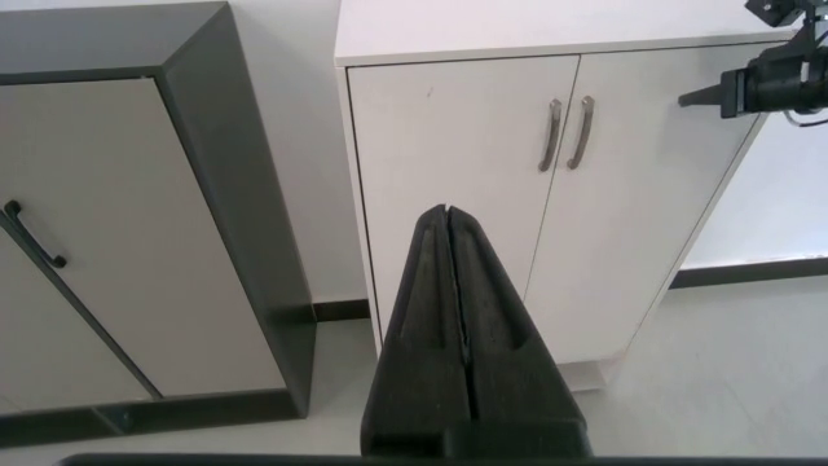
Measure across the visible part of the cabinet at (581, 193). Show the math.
True span ≈ 54.3 cm
Endpoints: (355, 193), (718, 193)
Span in pixels = 718 - 355 = 363 px
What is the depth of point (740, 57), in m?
0.49
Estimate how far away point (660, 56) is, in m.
0.48
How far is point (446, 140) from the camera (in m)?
0.53
